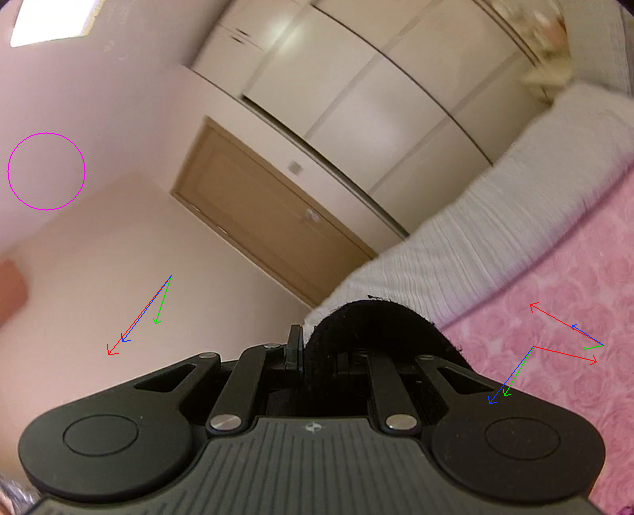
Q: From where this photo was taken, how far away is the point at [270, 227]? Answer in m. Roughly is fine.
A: 2.5
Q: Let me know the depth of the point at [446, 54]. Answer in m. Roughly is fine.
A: 1.4
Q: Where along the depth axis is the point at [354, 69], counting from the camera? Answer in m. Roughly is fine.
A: 1.6
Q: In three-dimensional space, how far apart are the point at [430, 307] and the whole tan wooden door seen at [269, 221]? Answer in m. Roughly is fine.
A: 1.8
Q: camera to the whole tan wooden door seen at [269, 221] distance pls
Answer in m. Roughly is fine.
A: 2.5
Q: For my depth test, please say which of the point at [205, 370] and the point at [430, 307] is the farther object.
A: point at [430, 307]
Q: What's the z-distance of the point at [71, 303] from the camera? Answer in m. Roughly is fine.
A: 1.5
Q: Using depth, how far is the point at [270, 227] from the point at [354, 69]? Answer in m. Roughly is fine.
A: 1.4
